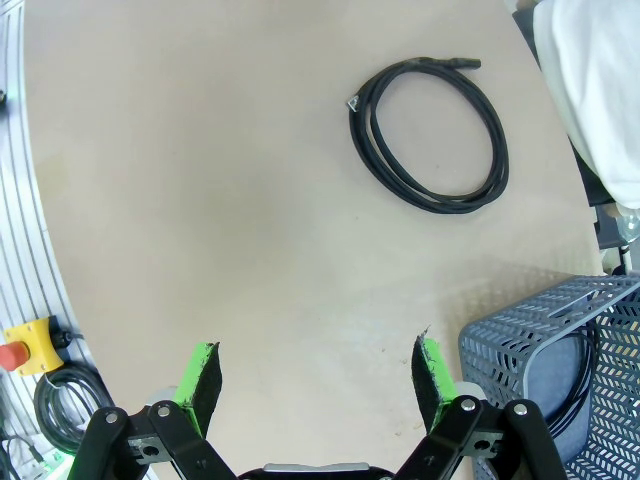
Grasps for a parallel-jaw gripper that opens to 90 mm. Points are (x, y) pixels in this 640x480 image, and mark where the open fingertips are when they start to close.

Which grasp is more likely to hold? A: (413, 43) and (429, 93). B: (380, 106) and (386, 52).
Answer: A

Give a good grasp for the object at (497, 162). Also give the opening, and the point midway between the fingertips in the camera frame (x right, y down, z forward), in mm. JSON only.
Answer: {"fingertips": [[381, 62], [402, 90]], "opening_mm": 36, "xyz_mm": [72, -172, 331]}

